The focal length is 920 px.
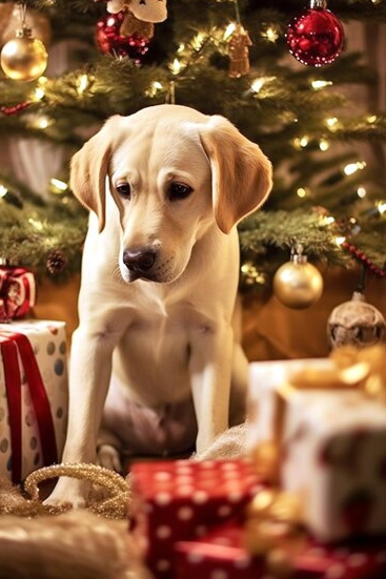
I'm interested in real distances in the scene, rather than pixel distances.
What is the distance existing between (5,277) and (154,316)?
0.43 m

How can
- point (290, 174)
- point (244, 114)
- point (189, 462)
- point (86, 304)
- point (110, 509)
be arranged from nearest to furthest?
point (189, 462) → point (110, 509) → point (86, 304) → point (244, 114) → point (290, 174)

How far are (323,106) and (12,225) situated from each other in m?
0.93

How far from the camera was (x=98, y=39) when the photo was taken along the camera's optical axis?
7.89ft

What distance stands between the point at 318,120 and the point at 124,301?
0.93 meters

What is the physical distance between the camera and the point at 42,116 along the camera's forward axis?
8.49ft

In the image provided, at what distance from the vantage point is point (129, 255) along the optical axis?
1802 mm

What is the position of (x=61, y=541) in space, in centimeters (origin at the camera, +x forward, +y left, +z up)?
(114, 16, -31)

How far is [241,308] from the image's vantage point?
2.56 meters

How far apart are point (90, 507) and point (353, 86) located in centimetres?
245

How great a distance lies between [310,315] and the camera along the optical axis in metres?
2.63

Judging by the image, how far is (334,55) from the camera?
2.23 m

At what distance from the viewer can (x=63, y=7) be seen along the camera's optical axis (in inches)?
93.9

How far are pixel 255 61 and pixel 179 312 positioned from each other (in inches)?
40.0

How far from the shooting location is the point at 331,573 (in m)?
0.93

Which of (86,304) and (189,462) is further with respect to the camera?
(86,304)

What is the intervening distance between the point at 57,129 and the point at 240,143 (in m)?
0.96

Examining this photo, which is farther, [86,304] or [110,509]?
[86,304]

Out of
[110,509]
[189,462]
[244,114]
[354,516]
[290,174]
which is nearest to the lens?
[354,516]

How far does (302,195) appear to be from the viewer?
2807 mm

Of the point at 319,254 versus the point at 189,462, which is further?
the point at 319,254

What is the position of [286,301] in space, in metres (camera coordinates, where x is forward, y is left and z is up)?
(2.38, -0.24, -0.03)

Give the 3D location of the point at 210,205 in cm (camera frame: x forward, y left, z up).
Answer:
(195, -4, 18)
